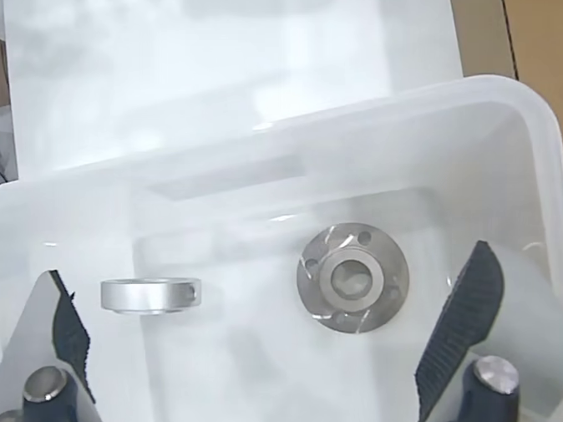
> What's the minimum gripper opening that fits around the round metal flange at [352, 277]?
Around 5.7cm, I'd say.
